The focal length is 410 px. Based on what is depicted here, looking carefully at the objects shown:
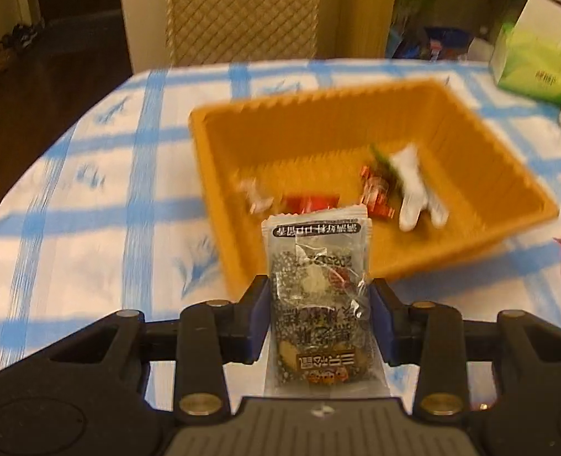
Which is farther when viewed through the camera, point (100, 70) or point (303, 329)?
point (100, 70)

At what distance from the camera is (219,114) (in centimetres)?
37.0

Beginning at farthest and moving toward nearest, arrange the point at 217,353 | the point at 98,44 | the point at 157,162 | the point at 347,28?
the point at 98,44 > the point at 347,28 > the point at 157,162 > the point at 217,353

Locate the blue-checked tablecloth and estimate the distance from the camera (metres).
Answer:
[56,223], 0.361 metres

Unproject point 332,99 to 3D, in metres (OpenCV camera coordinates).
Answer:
(0.050, -0.126, 0.390)

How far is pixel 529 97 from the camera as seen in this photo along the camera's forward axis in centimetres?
53.0

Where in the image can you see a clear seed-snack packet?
(318, 294)

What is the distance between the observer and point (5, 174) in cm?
149.7

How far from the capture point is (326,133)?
410 mm

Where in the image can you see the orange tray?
(498, 168)

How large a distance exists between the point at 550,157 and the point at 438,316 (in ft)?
1.549

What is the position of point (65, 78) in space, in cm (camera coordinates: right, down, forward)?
(-124.4, -80.4, 200.1)

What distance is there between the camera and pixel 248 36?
108.0 centimetres

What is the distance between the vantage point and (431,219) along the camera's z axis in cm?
36.6

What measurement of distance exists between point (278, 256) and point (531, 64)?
1.814 ft

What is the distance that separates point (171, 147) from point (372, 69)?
0.312 metres

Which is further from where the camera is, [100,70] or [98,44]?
[98,44]

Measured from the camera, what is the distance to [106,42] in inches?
89.10

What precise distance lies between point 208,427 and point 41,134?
2015mm

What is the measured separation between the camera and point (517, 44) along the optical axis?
49.2 centimetres
